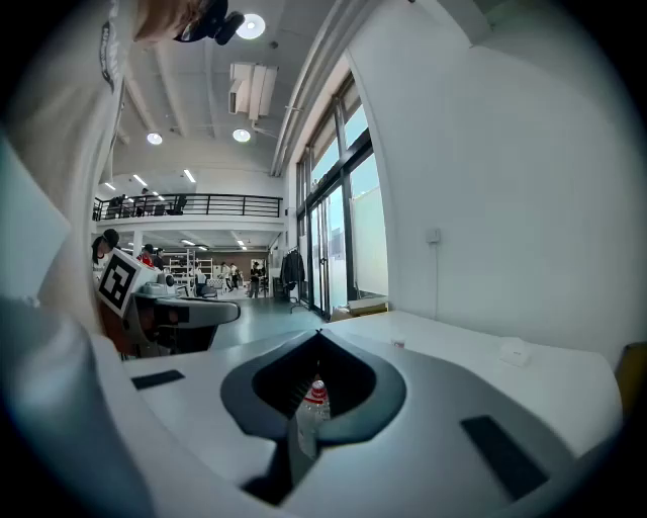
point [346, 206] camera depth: 2211 mm.
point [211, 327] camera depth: 156 mm.
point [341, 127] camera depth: 2241 mm.
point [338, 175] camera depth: 2355 mm.
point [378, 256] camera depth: 1729 mm.
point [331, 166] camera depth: 2883 mm.
